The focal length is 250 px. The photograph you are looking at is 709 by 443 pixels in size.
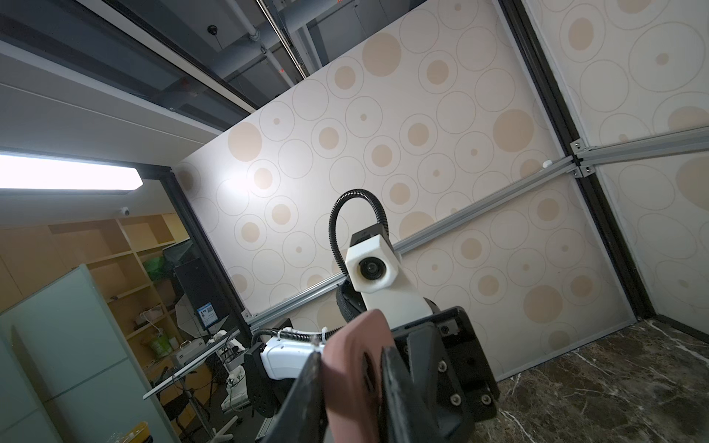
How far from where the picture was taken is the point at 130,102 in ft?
6.321

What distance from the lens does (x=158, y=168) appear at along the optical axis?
693 mm

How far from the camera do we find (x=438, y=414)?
0.165m

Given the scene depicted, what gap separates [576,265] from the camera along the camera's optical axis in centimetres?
68.2

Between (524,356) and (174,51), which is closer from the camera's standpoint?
(524,356)

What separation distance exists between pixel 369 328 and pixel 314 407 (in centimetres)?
5.2

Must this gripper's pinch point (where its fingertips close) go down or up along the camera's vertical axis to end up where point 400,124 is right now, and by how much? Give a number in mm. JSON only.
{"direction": "up", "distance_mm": 296}

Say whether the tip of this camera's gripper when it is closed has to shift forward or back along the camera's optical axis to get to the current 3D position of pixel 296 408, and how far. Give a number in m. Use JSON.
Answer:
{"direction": "back", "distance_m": 0.030}

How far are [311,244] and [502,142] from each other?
1.950 feet

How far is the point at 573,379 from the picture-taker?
0.578 m

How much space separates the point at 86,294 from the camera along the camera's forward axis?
1944mm

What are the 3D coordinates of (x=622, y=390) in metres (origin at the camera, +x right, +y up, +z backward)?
(0.553, -0.331, -0.512)

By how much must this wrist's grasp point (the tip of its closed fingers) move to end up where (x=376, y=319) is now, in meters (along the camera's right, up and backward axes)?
(0.013, 0.001, -0.038)

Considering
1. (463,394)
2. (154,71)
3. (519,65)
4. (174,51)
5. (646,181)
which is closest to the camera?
(463,394)

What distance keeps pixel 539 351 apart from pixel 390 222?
549 millimetres

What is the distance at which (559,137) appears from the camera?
64.7 cm

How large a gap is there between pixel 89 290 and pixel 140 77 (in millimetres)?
1727

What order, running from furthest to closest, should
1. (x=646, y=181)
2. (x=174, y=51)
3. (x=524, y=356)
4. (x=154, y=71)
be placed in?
(x=154, y=71) → (x=174, y=51) → (x=524, y=356) → (x=646, y=181)

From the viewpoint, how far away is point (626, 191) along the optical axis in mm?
578

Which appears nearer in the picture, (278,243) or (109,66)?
(278,243)

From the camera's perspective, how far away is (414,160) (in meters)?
0.692

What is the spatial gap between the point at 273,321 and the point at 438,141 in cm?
68.8

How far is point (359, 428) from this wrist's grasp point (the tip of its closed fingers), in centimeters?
2.2

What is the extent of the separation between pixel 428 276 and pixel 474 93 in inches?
19.20

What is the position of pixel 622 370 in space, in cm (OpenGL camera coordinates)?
(59.0, -31.1, -54.6)

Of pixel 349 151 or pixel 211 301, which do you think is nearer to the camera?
pixel 349 151

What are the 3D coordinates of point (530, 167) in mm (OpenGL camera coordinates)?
(476, 132, -670)
